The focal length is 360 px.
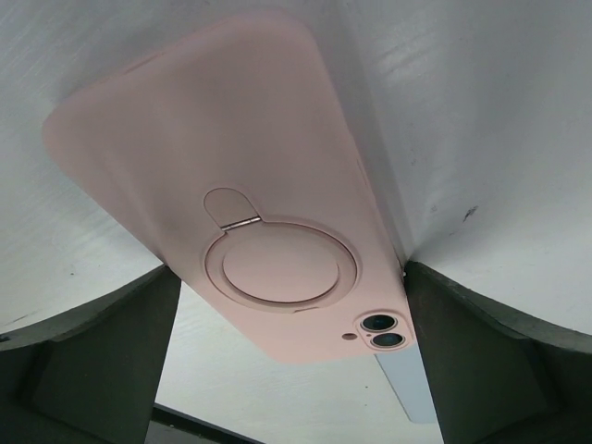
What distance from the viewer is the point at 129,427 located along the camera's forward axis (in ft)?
0.338

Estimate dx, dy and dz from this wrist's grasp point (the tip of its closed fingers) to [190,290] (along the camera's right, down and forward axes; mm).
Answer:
(-48, 12, 17)

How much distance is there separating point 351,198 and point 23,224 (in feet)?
0.407

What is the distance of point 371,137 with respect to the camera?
0.104 m

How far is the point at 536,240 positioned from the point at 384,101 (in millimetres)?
84

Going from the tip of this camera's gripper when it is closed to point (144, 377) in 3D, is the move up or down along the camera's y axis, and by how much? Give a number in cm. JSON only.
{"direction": "down", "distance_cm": 3.0}

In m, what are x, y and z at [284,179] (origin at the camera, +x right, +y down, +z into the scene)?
(-0.004, -0.014, 0.106)

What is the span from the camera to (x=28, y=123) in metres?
0.104

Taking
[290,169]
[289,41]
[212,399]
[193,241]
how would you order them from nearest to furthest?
[289,41], [290,169], [193,241], [212,399]

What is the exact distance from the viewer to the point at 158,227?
12.5 cm

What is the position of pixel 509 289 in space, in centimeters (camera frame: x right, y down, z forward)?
(9.1, 2.6, 15.6)

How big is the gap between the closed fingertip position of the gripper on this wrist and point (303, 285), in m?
0.012

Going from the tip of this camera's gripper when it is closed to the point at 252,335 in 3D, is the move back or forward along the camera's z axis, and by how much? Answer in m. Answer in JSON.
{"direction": "forward", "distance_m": 0.023}

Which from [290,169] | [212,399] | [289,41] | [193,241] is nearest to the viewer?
[289,41]

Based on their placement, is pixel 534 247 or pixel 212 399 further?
pixel 212 399

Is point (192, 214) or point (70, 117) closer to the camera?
point (70, 117)

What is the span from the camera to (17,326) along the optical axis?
7.92 inches

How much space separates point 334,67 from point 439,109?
3.1 cm

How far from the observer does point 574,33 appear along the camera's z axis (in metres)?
0.082

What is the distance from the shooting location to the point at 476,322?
90 millimetres

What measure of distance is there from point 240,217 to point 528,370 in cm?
8.5

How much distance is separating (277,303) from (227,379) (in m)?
0.129

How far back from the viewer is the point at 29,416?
0.066 meters

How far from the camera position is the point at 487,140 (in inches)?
4.05

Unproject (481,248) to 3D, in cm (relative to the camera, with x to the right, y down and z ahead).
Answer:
(7.0, 0.8, 13.7)

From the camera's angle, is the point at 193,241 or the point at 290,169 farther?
the point at 193,241

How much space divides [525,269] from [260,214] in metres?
0.110
